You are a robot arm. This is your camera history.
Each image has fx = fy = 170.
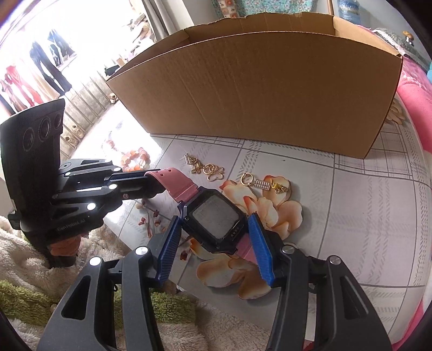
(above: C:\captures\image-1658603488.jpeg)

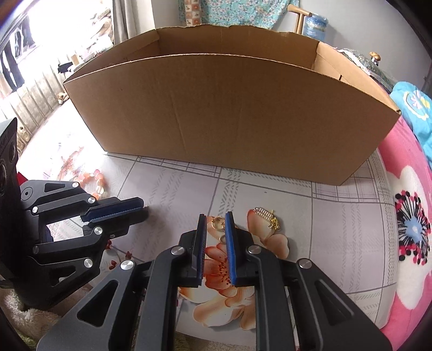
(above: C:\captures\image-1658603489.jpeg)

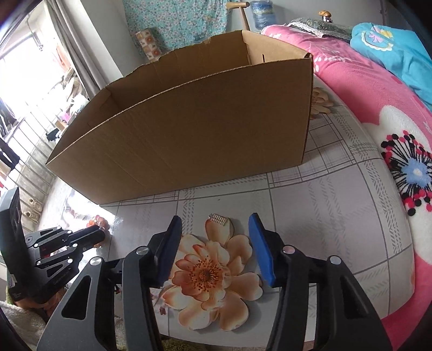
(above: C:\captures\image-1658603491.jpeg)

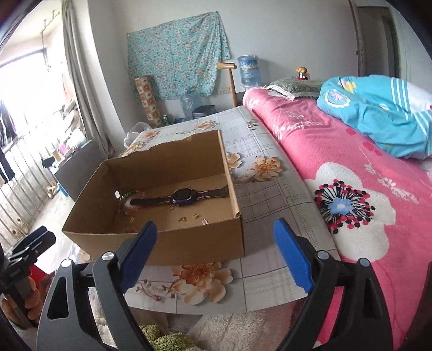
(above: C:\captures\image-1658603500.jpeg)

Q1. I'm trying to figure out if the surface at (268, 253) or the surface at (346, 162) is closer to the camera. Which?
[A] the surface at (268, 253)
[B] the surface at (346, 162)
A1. A

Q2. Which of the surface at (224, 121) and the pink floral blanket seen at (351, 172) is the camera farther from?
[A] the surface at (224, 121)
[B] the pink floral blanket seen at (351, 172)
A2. A

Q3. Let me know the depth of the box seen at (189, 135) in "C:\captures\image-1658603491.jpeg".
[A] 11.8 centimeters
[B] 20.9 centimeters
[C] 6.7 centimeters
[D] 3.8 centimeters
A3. A

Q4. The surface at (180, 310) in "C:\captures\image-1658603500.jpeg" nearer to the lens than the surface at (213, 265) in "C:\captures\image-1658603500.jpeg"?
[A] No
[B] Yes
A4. B

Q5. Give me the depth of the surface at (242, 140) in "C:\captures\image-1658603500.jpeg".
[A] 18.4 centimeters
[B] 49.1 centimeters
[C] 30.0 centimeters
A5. B

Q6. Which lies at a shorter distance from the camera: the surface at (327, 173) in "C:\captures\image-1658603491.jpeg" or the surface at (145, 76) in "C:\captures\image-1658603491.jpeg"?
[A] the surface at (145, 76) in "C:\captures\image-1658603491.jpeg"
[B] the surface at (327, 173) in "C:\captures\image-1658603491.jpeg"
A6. B

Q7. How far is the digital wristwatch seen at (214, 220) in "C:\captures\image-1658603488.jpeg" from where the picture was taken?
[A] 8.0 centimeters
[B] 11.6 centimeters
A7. B

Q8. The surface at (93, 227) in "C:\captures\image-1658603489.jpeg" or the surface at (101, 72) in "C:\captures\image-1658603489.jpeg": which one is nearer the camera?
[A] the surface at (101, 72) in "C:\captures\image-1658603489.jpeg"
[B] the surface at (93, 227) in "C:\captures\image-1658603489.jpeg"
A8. A

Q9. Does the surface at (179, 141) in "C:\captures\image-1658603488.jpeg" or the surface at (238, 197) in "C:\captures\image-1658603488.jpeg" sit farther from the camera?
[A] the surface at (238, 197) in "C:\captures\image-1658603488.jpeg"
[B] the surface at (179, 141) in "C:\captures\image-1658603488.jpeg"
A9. B

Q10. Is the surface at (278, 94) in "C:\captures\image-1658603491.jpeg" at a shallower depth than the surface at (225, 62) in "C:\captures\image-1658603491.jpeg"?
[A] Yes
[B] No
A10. A

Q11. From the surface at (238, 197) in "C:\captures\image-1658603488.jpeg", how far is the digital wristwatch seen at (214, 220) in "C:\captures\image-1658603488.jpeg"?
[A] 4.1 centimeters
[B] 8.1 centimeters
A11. A

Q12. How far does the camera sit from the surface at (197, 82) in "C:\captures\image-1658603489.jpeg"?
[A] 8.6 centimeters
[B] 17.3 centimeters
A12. A

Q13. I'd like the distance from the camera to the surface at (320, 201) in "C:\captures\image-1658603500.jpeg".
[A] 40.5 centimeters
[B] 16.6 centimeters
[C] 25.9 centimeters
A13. C

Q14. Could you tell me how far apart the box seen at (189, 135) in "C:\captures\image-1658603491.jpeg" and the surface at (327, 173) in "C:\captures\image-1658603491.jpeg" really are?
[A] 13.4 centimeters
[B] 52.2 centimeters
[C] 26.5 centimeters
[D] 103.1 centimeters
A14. A

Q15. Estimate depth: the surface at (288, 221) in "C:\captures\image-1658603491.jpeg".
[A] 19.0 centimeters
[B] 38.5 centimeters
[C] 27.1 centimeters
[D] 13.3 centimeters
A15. D

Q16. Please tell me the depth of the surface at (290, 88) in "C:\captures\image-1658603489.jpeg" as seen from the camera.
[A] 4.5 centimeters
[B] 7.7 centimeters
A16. B

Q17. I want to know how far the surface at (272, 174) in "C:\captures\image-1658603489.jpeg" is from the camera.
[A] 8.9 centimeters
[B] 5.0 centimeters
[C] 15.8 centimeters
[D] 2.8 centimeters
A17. C

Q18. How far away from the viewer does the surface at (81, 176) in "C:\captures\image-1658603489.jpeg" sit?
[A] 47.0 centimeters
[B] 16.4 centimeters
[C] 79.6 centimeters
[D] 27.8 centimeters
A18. B

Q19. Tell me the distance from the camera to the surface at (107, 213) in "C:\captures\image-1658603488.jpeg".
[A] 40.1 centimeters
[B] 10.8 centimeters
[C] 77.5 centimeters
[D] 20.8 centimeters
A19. B

